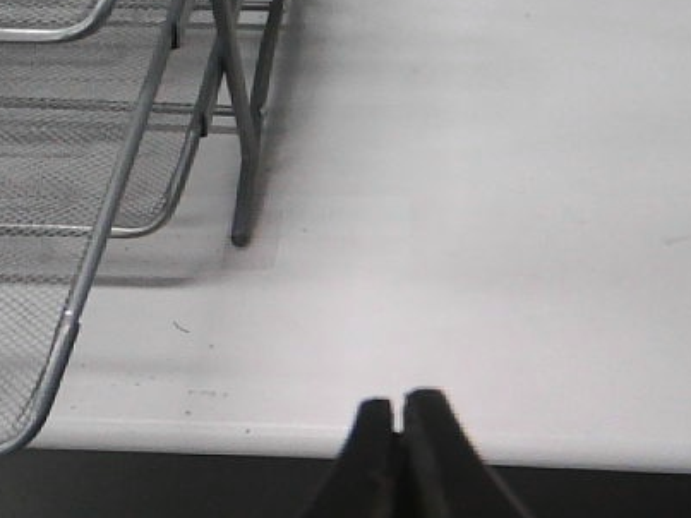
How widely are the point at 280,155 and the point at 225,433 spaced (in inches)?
7.10

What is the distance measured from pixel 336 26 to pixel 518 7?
128mm

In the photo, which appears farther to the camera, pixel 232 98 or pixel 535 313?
pixel 232 98

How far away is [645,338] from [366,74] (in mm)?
251

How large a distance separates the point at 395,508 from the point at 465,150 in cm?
44.3

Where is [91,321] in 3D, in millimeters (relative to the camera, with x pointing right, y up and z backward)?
(-136, -33, -467)

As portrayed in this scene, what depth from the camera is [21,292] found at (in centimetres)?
48.3

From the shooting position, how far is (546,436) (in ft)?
1.334

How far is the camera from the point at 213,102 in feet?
1.489

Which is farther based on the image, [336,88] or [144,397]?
[336,88]

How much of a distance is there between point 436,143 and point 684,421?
217 mm

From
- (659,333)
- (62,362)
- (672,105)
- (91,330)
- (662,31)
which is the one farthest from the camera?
(662,31)

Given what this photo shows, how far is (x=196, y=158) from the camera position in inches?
20.79

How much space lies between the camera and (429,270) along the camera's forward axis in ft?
1.529

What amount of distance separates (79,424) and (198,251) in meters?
0.112

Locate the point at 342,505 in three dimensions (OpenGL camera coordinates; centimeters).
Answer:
(0.0, -2.4, -8.5)

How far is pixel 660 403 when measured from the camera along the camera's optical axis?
0.410m

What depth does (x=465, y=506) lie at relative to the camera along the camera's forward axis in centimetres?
8.3

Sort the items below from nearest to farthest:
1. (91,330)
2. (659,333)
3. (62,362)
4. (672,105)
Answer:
(62,362), (659,333), (91,330), (672,105)

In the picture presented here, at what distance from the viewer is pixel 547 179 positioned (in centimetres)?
49.5

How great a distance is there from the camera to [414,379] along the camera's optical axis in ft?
1.411

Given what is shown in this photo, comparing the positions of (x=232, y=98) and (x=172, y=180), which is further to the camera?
(x=232, y=98)

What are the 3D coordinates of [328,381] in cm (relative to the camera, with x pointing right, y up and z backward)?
(-0.9, -6.2, -43.4)
